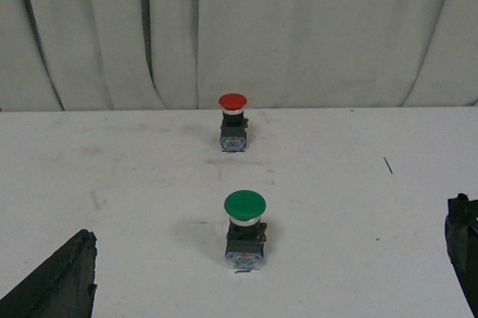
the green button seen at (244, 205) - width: 4 cm
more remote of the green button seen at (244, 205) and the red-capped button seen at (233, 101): the red-capped button
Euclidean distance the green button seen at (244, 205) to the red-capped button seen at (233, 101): 22 cm
